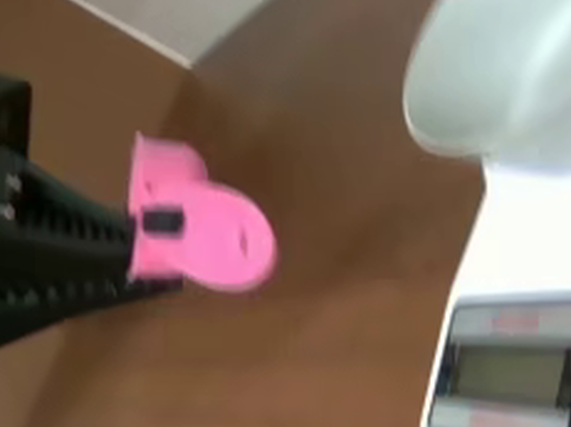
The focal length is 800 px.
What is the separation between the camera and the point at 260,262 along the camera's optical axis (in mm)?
159

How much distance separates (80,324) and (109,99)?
325mm

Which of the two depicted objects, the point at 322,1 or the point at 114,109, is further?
the point at 114,109

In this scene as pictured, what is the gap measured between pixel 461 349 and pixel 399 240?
0.12 m

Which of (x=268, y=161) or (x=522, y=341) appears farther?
(x=268, y=161)

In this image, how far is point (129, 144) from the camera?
1.09 metres

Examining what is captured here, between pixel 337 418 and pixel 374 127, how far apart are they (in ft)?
0.69

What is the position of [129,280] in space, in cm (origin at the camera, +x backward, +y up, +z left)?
(-25.6, -2.2, 5.1)

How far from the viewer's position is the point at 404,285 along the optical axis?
42.0cm

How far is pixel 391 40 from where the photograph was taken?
58.7 cm

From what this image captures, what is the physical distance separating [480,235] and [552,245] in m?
0.04

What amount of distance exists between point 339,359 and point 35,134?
2.344 ft

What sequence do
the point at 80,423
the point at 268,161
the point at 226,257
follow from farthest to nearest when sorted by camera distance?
the point at 80,423
the point at 268,161
the point at 226,257

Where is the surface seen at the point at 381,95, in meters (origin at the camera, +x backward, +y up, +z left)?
(-0.558, 0.078, -0.061)

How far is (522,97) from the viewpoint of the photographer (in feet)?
1.10

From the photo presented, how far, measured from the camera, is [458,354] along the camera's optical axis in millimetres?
328

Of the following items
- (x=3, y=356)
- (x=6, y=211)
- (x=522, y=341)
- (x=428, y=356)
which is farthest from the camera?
(x=3, y=356)

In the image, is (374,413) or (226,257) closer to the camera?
(226,257)

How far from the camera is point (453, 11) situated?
0.34 meters

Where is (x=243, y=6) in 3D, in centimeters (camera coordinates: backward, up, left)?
(-99.1, 25.1, 5.4)

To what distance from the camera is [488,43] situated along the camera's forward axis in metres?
0.34

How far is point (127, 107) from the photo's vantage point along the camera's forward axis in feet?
3.60

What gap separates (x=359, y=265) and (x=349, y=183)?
78mm
